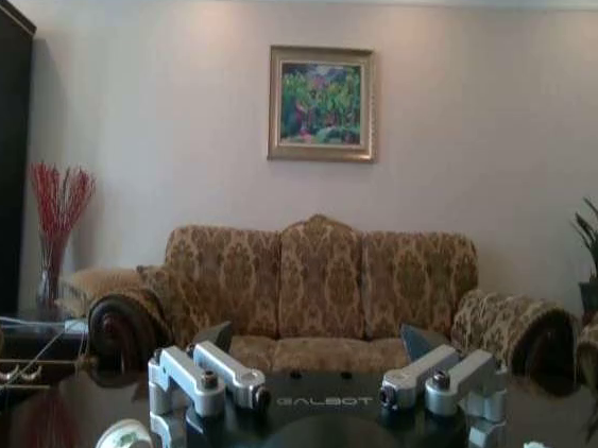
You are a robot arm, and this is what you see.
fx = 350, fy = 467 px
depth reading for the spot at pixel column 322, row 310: 215 cm
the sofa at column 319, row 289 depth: 219 cm
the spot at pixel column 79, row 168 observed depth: 254 cm
